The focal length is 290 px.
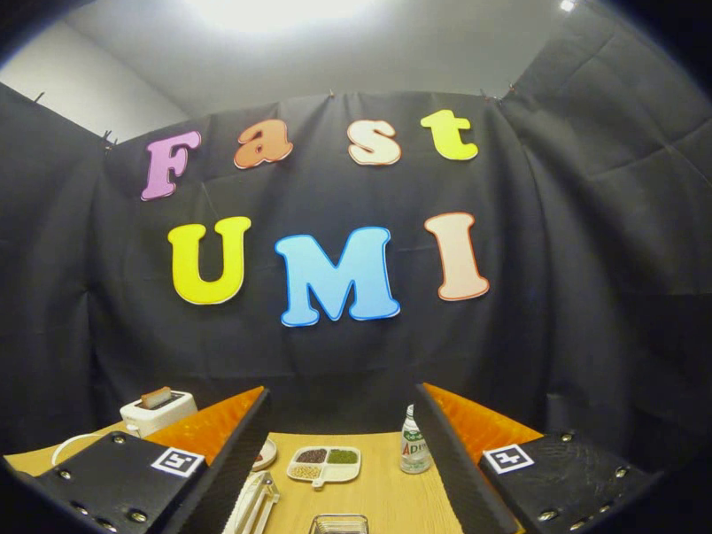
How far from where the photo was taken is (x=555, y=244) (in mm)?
740

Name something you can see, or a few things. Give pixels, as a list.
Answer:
- desk [392, 496]

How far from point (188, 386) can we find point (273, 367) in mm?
322

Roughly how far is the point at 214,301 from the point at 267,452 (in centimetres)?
51.5

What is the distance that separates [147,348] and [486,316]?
1.107 m

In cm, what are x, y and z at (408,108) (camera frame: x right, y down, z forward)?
(19.9, -67.3, 91.3)

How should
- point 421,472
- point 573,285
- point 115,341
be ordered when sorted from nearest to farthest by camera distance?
point 421,472
point 573,285
point 115,341

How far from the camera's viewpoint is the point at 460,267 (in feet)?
2.678

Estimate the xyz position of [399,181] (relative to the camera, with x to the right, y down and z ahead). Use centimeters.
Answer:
(13.7, -30.2, 85.9)

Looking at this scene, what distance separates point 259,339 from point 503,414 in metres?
0.830

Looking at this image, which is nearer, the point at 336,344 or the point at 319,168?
the point at 336,344

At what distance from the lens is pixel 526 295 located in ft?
2.561

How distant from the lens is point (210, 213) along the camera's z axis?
83.3 centimetres

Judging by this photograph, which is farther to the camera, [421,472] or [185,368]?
[185,368]

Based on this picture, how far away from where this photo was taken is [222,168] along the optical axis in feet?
2.813

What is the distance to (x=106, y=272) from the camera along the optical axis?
2.585 feet

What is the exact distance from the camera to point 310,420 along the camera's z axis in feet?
2.465

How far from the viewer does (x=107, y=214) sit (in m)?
0.820
